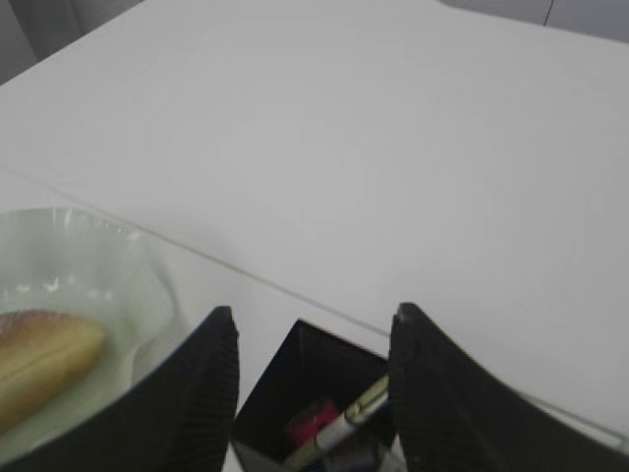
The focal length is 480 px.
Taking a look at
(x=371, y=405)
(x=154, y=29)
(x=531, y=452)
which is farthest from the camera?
(x=154, y=29)

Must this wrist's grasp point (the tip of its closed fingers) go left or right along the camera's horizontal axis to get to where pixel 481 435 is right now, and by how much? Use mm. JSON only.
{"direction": "right", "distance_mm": 24}

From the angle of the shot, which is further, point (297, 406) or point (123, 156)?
point (123, 156)

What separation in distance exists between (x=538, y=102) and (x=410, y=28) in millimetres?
231

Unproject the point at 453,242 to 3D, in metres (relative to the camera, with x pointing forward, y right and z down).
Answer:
(0.438, 0.124, 0.022)

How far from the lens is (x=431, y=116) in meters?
0.566

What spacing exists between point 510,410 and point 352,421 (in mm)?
197

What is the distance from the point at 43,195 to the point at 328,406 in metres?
0.365

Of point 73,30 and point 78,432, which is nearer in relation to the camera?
point 78,432

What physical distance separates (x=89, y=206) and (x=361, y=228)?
0.872 feet

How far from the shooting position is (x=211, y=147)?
0.535 metres

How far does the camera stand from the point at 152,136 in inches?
21.61

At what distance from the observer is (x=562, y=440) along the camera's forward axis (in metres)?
0.065

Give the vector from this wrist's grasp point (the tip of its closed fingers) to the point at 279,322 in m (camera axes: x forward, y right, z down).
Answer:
(0.263, -0.028, 0.058)

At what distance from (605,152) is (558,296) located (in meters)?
0.211

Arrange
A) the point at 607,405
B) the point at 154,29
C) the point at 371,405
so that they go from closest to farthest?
the point at 371,405, the point at 607,405, the point at 154,29

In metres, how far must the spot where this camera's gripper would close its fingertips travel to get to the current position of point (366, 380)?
0.164

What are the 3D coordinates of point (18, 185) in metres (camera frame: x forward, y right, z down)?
(0.497, -0.305, -0.033)

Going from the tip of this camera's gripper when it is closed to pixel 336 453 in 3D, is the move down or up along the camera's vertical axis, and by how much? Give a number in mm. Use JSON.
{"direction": "down", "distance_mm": 102}

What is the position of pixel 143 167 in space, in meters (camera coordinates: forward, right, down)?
(0.513, -0.183, -0.053)

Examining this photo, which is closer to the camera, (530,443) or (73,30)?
(530,443)

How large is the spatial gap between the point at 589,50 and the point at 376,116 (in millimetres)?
329

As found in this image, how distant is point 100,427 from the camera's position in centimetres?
7.0

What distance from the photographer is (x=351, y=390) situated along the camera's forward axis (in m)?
0.288

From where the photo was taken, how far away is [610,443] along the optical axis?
315 millimetres

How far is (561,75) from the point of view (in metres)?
0.620

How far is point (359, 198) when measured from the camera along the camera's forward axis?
477 mm
